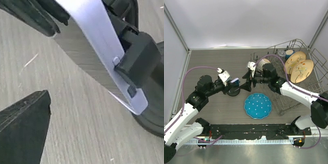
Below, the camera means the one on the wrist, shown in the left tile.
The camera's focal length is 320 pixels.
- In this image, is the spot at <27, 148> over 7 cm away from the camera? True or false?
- True
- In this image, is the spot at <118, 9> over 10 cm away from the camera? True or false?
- True
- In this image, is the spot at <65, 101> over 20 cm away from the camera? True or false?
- True
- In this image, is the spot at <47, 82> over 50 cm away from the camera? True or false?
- False
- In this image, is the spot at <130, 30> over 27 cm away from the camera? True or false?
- False
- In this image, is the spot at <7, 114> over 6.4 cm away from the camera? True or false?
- True
